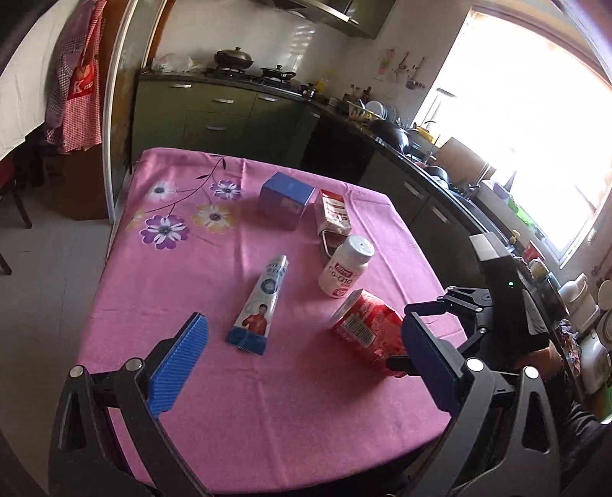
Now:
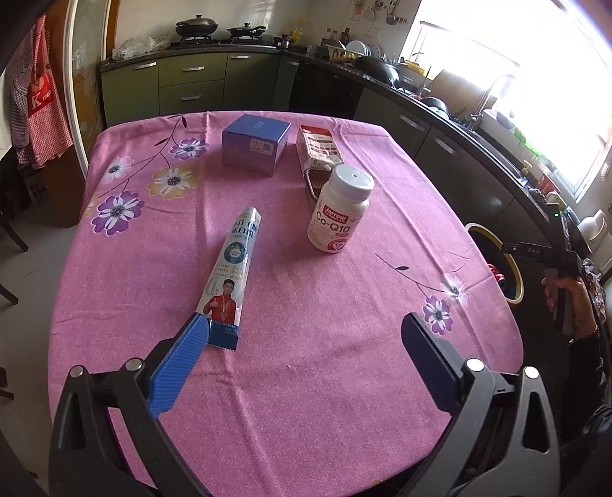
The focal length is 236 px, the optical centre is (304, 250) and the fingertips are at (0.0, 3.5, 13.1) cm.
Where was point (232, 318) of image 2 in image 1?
[263, 332]
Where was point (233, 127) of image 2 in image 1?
[270, 183]
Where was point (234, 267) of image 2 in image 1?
[268, 296]
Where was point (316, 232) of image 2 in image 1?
[325, 281]
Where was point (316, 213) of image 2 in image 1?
[328, 267]
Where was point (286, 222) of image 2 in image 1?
[303, 269]
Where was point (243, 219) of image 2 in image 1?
[276, 263]
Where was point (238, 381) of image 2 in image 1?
[261, 377]
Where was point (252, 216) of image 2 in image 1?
[283, 261]
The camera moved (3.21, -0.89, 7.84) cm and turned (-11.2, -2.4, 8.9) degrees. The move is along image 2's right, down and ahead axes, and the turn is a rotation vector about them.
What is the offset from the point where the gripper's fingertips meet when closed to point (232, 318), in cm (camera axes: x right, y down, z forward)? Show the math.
In image 1: (263, 332)
Lens distortion: small
With the camera's turn undone = (263, 332) rotated by (11.2, 2.4, -8.9) degrees = (284, 287)
Parallax in x = 284 - 232 = 52 px
Pixels from centre = 284 - 304 = -20 px
Depth = (focal length * move right - pixels from centre * move ahead) / parallax = (236 * 3.21 - (-20) * 7.84) / 52 = (757.56 - (-156.8)) / 52 = 914.36 / 52 = 17.6 cm
Right of the camera ~ -5.7 cm
Down from the camera ~ 5.4 cm
From the fingertips = (right, down, depth) - fingertips = (-5.7, 5.4, 17.6) - (0.0, 3.5, 13.1) = (-5.7, 1.9, 4.5) cm
Between the fingers? no
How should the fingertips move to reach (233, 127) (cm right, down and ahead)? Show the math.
In image 1: (270, 183)
Lens distortion: too large to triangulate
Depth ~ 27.3 cm
Right of the camera ~ -9.3 cm
Down from the camera ~ -16.4 cm
From the fingertips = (right, down, depth) - fingertips = (-9.3, -16.4, 27.3) - (0.0, 3.5, 13.1) = (-9.3, -19.9, 14.2) cm
Between the fingers? no
